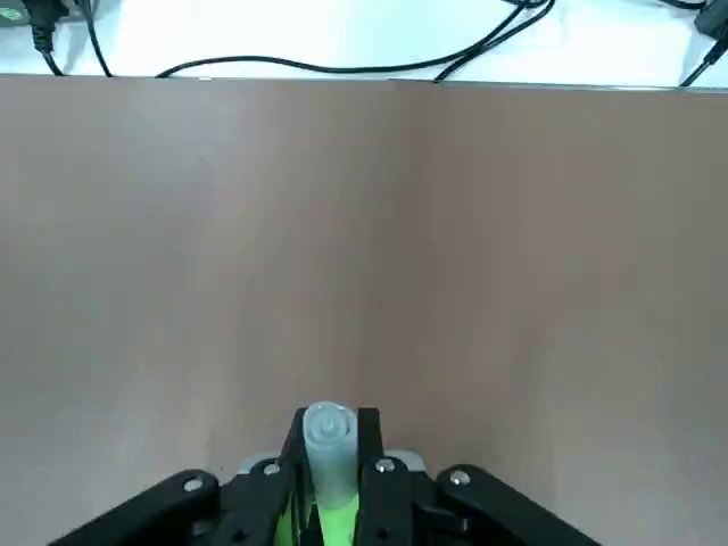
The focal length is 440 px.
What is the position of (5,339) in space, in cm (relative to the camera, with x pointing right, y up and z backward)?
(-27.0, -4.8, -32.7)

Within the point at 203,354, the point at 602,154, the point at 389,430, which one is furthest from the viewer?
the point at 602,154

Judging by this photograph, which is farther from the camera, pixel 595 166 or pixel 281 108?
pixel 281 108

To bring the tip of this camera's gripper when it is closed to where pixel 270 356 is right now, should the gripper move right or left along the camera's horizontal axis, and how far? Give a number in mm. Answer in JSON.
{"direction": "left", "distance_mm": 58}

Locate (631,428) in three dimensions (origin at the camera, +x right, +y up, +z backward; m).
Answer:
(0.169, -0.097, -0.277)

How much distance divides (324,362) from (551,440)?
155 mm

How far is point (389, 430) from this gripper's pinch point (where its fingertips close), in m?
0.142

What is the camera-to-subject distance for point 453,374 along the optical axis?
295mm

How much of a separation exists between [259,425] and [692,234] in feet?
1.079

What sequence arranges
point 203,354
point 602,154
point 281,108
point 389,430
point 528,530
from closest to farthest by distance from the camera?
point 528,530 < point 389,430 < point 203,354 < point 602,154 < point 281,108

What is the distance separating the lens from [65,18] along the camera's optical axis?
0.410 metres

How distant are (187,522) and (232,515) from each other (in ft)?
0.065

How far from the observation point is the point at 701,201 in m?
0.315

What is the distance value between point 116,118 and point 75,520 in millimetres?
311

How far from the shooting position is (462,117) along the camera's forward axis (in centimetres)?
35.1

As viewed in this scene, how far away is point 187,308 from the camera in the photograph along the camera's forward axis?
0.323 meters

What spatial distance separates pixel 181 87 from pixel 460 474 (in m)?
0.394

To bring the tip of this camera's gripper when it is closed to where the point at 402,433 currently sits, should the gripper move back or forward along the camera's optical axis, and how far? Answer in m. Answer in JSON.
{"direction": "forward", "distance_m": 0.131}

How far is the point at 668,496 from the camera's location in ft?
0.867

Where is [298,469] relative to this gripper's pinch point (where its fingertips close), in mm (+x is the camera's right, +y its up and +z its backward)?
(-10, 1, 35)

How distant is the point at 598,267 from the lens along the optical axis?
308 millimetres

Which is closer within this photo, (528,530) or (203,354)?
(528,530)

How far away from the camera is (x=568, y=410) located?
0.283 meters

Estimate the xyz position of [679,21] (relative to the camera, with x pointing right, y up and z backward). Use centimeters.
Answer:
(26.4, 21.4, -36.9)

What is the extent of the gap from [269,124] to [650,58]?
0.319m

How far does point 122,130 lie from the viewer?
1.226ft

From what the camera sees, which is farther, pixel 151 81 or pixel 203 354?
pixel 151 81
